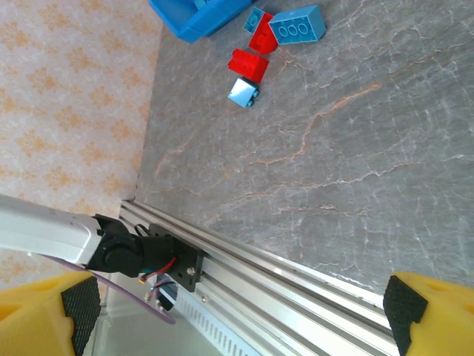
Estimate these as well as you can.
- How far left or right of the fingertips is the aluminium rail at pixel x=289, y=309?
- Right: 5.5 centimetres.
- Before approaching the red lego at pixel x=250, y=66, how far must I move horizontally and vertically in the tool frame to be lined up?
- Right: 1.4 centimetres and up: 3.4 centimetres.
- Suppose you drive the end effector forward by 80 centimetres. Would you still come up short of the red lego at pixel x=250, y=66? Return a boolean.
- False
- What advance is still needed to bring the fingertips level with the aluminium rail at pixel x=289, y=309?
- ~15.7 centimetres.
